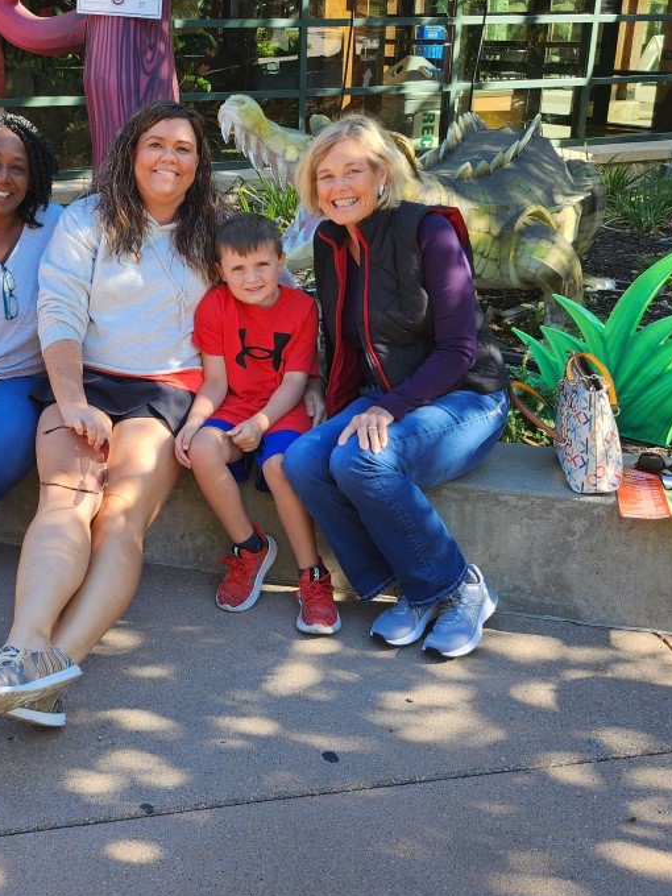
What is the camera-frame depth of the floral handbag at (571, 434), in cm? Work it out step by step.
Opposite edges: (578, 352), (578, 493)
Physical size parallel to the image plane ≈ 38.2 cm
Size in the image = 493 - 352 = 141 px
Focal length ≈ 1130 px
Depth = focal length · physical size / size in the image = 1130 · 38.2 / 141 = 306.1 cm
